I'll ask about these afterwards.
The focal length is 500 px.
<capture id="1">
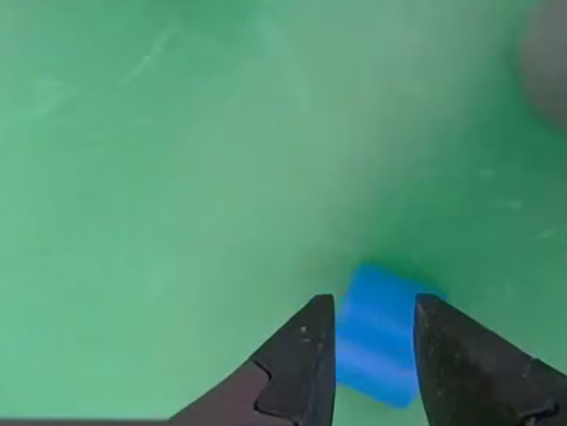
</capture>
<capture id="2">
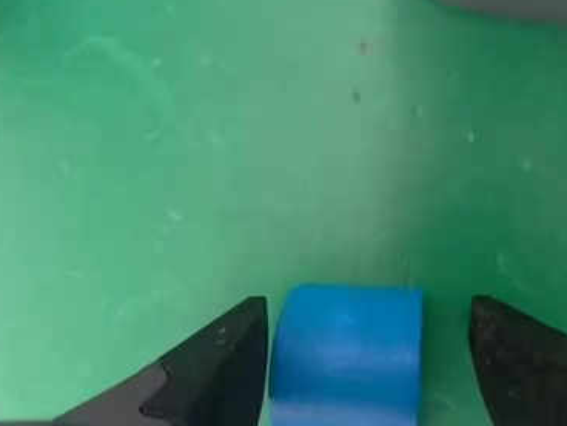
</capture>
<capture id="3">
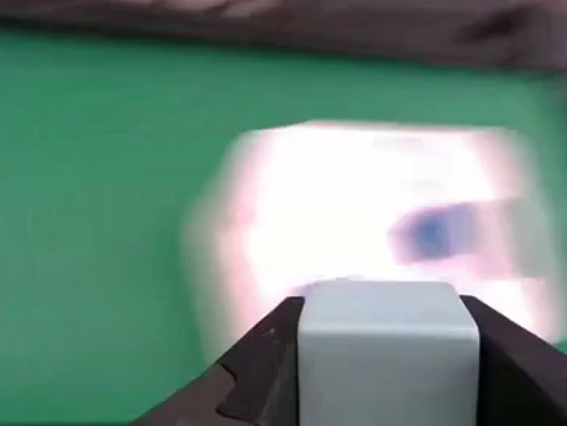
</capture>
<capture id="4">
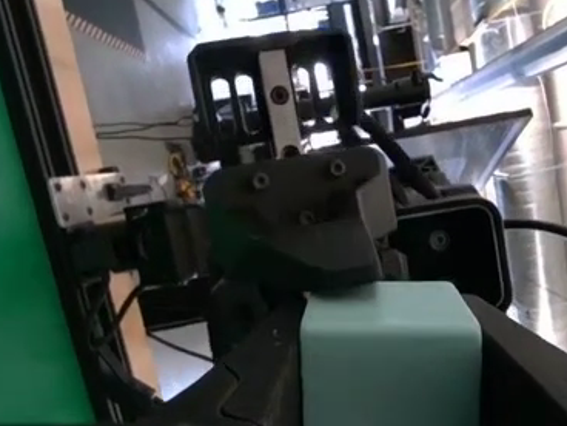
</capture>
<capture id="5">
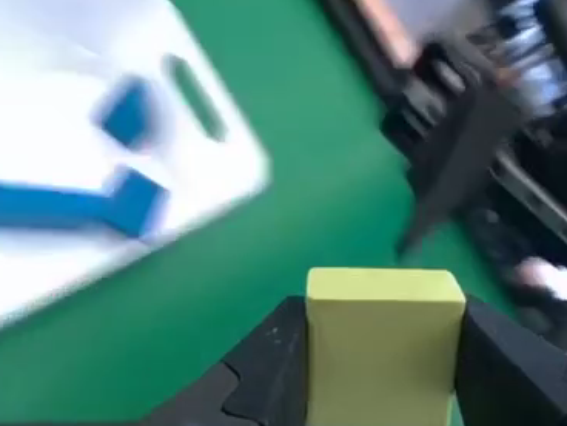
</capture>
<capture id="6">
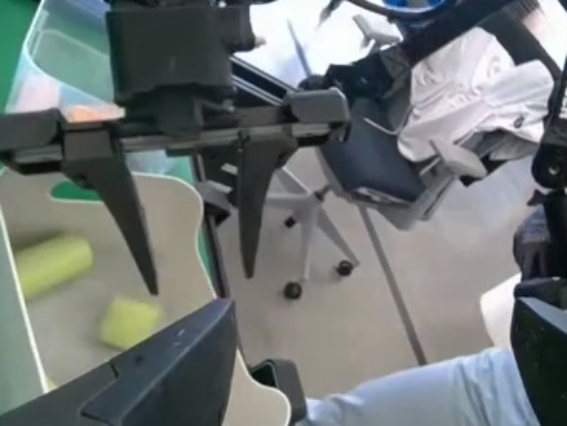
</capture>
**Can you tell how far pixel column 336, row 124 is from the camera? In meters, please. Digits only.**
0.270

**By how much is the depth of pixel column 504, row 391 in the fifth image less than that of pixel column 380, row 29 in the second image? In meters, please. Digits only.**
0.038

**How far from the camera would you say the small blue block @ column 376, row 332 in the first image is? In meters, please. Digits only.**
0.133

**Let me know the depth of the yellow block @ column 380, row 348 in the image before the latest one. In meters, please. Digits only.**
0.093

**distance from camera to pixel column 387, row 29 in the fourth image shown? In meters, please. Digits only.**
4.806

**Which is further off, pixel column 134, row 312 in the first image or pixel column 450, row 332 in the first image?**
pixel column 134, row 312 in the first image

